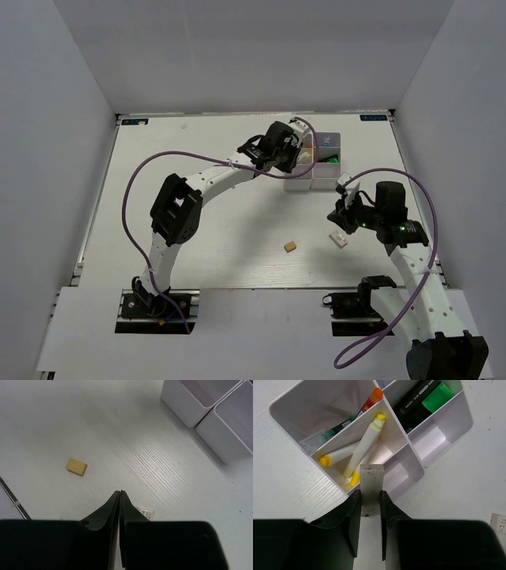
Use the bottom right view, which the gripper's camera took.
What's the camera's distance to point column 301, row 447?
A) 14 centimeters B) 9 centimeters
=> A) 14 centimeters
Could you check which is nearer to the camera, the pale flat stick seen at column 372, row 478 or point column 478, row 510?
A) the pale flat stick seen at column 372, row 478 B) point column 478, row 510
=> A) the pale flat stick seen at column 372, row 478
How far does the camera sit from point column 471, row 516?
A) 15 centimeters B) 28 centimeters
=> B) 28 centimeters
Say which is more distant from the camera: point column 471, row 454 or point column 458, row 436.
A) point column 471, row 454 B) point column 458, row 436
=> A) point column 471, row 454
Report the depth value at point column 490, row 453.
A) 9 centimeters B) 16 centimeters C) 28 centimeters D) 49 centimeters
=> C) 28 centimeters
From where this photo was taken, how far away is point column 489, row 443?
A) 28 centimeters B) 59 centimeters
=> A) 28 centimeters
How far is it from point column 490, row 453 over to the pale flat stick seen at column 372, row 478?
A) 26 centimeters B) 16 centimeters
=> A) 26 centimeters
